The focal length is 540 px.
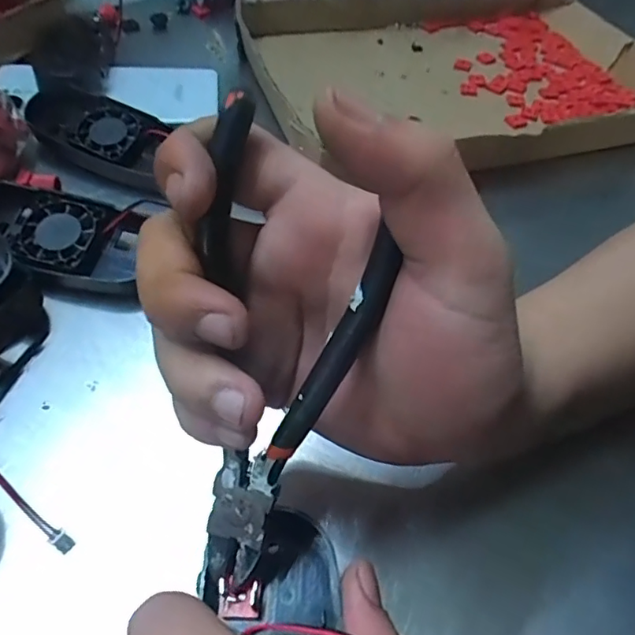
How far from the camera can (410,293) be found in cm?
14.1

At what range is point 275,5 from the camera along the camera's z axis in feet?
1.531

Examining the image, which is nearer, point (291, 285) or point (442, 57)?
point (291, 285)

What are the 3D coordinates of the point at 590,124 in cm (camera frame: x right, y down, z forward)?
(18.7, -13.2, 36.7)

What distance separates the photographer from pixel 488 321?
5.32 inches

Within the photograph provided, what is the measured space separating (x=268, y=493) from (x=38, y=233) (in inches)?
8.20

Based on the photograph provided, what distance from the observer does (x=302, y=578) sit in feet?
0.614

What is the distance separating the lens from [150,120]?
355 mm

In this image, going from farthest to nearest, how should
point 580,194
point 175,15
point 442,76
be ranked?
point 175,15 → point 442,76 → point 580,194

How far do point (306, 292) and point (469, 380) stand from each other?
0.186ft

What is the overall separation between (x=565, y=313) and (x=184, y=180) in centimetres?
13.9

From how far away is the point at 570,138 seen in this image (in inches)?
14.75

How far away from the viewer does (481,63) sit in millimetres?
473

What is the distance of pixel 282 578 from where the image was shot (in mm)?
189

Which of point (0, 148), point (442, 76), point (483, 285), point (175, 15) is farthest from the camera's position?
point (175, 15)

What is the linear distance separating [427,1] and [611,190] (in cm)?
25.7

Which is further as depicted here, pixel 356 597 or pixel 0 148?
pixel 0 148

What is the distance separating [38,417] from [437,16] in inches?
19.34

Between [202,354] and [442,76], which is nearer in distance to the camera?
[202,354]

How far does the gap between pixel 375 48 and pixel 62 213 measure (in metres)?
0.324

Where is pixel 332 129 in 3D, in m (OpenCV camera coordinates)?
(0.003, -0.043, 0.122)

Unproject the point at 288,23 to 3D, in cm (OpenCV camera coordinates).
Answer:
(-2.6, -26.3, 48.0)

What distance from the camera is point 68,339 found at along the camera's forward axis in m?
0.271
